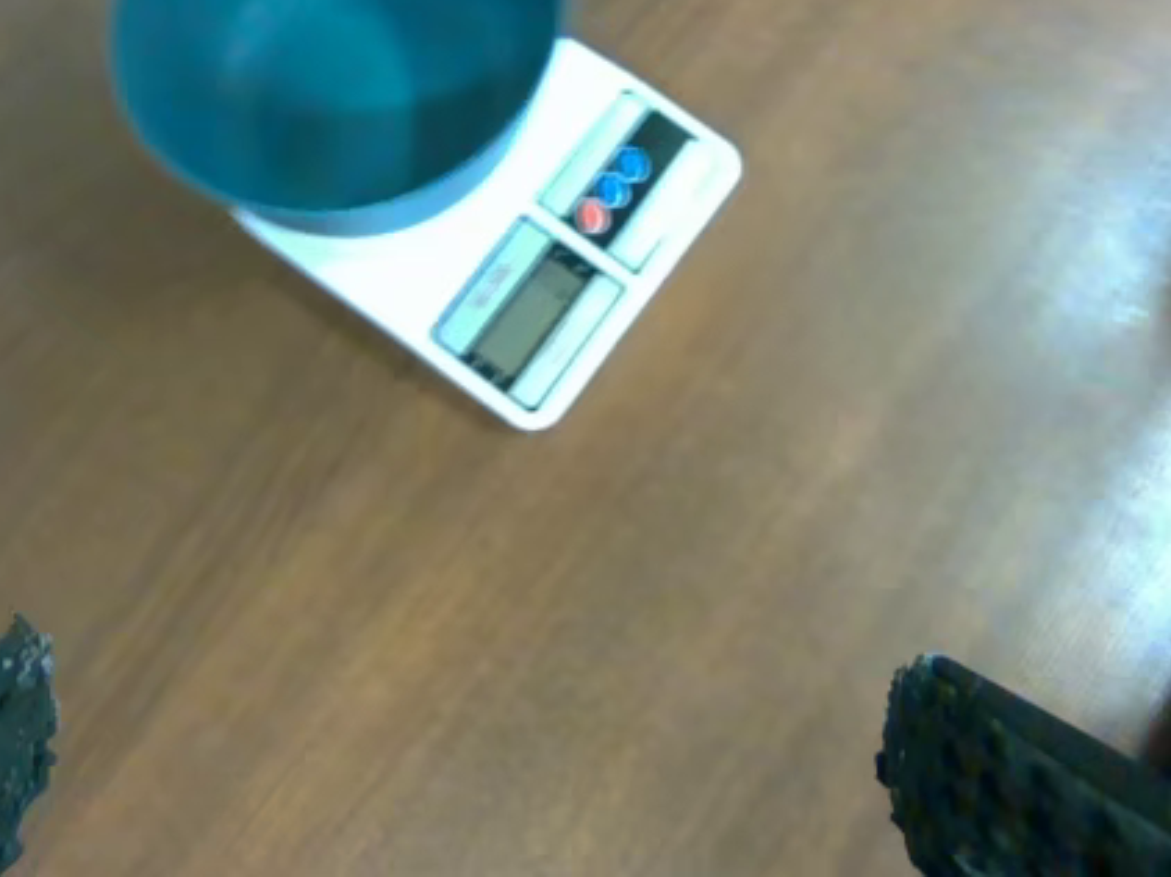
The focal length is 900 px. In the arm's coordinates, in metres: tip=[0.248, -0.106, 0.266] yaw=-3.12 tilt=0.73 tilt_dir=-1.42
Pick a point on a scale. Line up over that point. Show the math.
Scale: pixel (511, 284)
Going straight down, the gripper lands at: (559, 645)
Offset right in the picture ~ -0.017 m
Offset up in the picture ~ 0.145 m
Picture right, in the arm's axes = (cos(yaw), sin(yaw)) = (cos(-3.12), sin(-3.12)) = (-1.000, -0.022)
Picture up, in the arm's axes = (-sin(yaw), cos(yaw)) = (0.022, -1.000)
Move = offset right * picture right + offset up * picture up = -0.017 * (-1.000, -0.022) + 0.145 * (0.022, -1.000) = (0.020, -0.145) m
Goal = tip + move = (0.248, -0.106) + (0.020, -0.145) = (0.268, -0.251) m
Distance to move = sqrt(0.020**2 + (-0.145)**2) = 0.146 m
Lined up already (within 0.02 m)? 0.146 >= 0.02, so no
